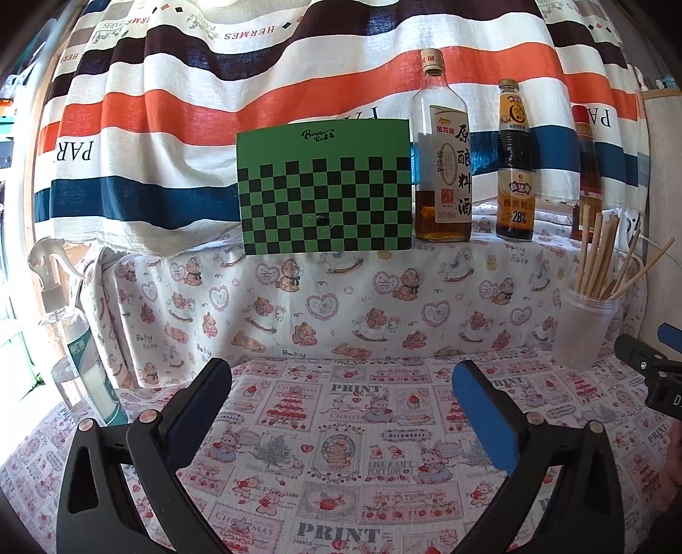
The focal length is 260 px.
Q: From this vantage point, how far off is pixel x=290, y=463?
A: roughly 17.3 cm
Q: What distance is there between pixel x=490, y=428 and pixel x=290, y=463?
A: roughly 16.9 cm
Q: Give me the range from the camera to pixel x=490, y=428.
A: roughly 6.7 cm
